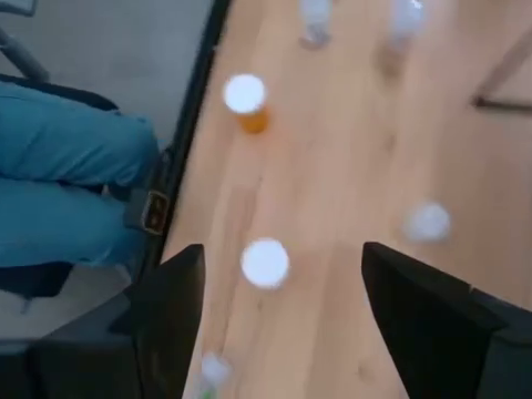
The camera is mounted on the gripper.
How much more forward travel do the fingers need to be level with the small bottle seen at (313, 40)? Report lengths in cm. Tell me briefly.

39.9 centimetres along the approach axis.

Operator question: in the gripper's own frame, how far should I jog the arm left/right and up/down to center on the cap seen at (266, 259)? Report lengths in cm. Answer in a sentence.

You'd move 0.1 centimetres right and 11.7 centimetres down.

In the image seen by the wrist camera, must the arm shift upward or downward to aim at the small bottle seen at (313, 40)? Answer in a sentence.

Nudge it up.

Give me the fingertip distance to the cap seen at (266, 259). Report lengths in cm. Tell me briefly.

Roughly 23.5 centimetres.

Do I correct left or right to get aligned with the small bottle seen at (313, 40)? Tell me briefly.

Easy: right.

